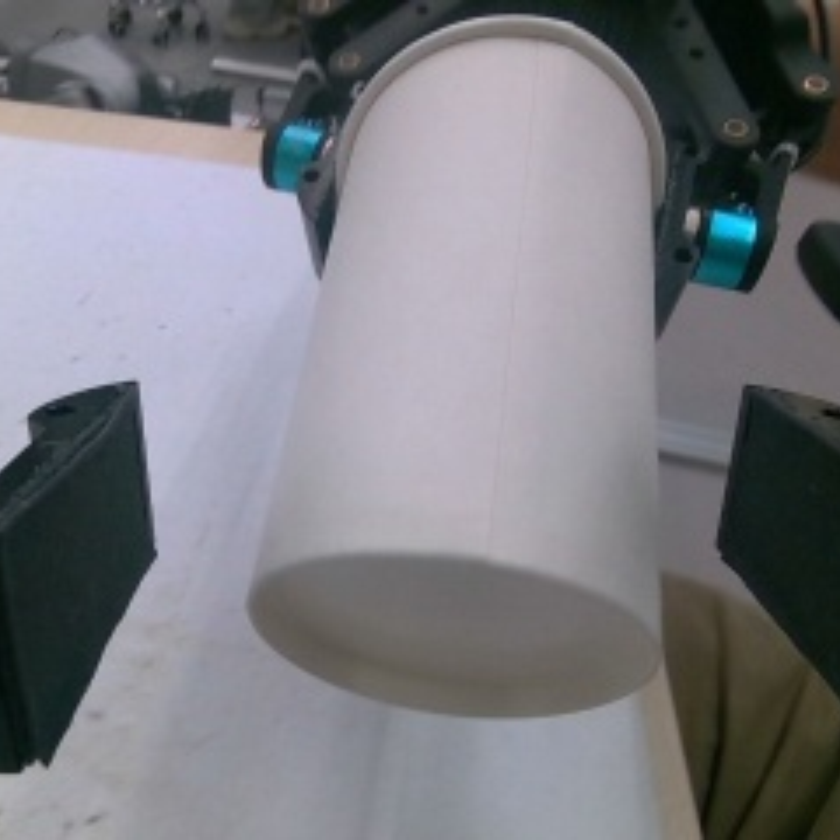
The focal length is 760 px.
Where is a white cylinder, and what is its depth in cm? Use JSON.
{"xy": [456, 596], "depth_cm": 9.7}
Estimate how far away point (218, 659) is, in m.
0.221
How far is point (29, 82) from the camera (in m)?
1.819
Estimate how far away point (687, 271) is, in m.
0.154
